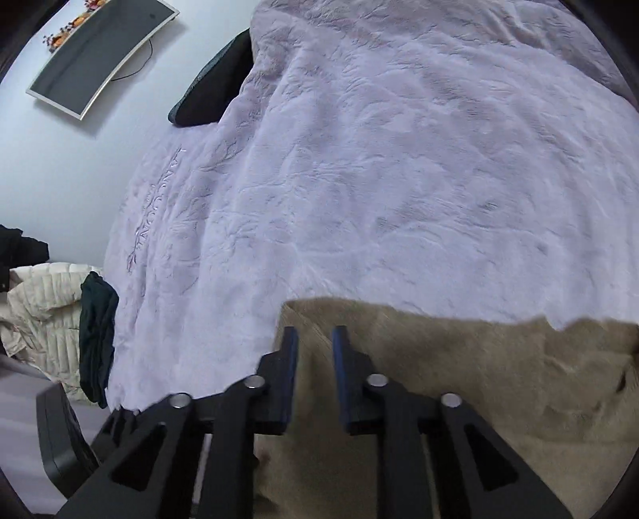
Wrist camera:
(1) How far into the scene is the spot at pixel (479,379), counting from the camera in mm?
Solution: Approx. 89 millimetres
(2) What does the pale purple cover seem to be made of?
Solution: It seems to be made of a soft, plush fabric.
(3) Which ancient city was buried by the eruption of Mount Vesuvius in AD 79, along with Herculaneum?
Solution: Pompeii was buried by that eruption.
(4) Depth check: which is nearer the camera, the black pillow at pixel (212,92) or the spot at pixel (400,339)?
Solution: The spot at pixel (400,339)
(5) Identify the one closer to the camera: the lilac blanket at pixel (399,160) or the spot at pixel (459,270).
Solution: The spot at pixel (459,270)
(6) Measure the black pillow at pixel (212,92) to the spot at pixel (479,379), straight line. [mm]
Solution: Approx. 505 millimetres
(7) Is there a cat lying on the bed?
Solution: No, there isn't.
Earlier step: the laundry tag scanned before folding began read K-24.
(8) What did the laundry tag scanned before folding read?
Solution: The laundry tag read K-24.
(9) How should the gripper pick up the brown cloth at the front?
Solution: Pinch a fold or edge of it gently and lift slowly so it doesn't snag or drag the cover beneath.
